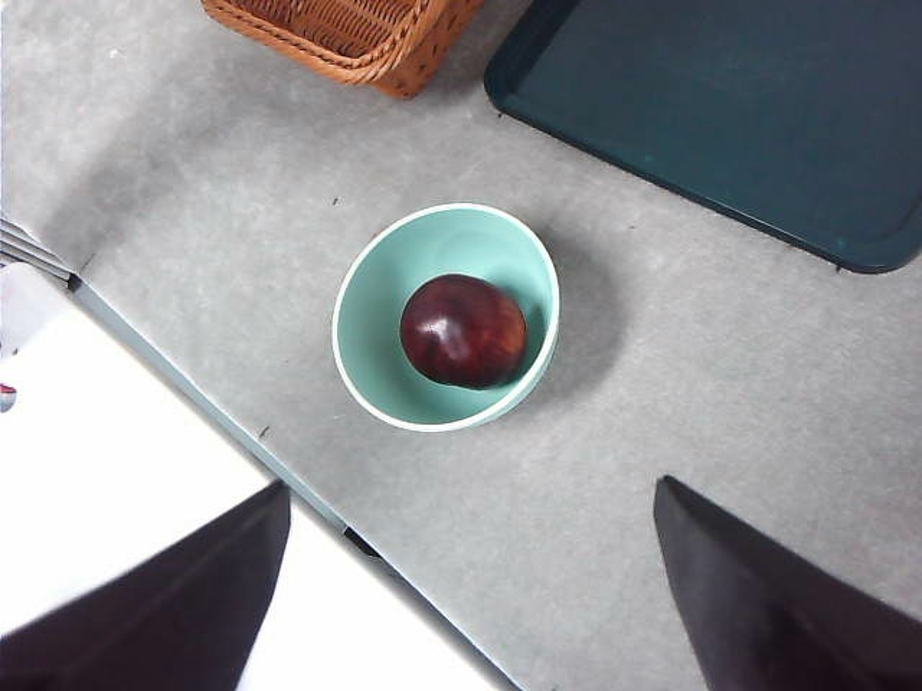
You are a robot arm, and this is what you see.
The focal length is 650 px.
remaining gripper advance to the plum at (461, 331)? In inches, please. Around 7.5 in.
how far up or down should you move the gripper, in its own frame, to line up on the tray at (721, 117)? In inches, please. Up: 2.3 in.
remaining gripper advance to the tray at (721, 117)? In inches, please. Around 10.9 in.
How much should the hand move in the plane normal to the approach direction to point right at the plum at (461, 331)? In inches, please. Left: 0.2 in; down: 1.4 in.
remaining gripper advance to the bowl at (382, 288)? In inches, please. Around 9.4 in.
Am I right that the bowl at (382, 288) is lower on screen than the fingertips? Nope.
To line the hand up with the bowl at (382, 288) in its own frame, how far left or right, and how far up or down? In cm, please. Left: 5.0 cm; down: 2.9 cm.
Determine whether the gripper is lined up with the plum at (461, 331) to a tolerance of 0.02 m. Nope.
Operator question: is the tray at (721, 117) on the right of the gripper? Yep.
